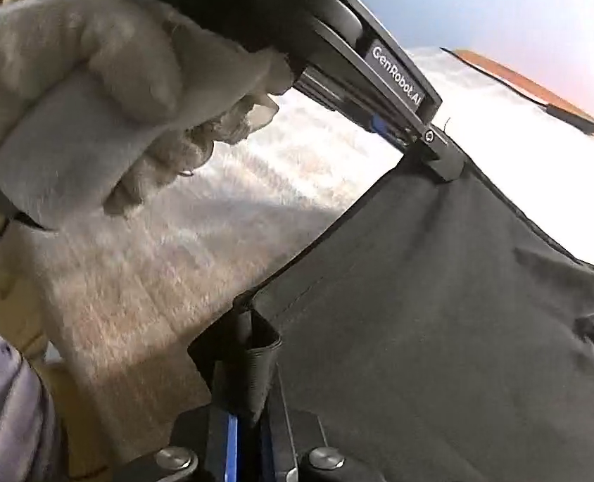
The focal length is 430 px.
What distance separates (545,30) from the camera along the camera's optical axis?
0.513 metres

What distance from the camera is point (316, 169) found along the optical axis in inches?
10.39

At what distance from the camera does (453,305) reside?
0.566 ft

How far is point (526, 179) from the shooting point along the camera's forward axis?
290 millimetres

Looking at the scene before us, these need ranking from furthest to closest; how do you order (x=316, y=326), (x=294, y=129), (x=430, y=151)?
(x=294, y=129), (x=430, y=151), (x=316, y=326)

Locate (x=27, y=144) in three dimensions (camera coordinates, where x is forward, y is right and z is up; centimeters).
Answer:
(13.1, -9.5, 3.6)

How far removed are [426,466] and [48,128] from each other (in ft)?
0.578

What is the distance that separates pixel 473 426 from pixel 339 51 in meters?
0.138

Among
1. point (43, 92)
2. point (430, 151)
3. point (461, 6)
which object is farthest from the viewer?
point (461, 6)

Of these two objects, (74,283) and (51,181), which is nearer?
(51,181)

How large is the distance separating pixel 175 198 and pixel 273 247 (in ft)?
0.211

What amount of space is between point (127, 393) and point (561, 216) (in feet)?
0.932

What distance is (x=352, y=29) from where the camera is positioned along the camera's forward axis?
0.432ft

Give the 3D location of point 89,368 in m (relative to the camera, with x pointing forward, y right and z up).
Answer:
(0.152, -0.081, -0.050)

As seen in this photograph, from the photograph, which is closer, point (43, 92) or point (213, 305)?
point (43, 92)

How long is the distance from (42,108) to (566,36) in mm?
654

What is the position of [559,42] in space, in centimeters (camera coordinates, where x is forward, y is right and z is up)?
(50.2, 39.4, 28.8)

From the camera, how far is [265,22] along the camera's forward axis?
12.5cm

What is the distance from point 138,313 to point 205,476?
114mm

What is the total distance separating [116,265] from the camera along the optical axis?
0.191 m

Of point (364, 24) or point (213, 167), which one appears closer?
point (364, 24)

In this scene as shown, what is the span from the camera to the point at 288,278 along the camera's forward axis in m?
0.187

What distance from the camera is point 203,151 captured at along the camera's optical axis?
0.523 ft
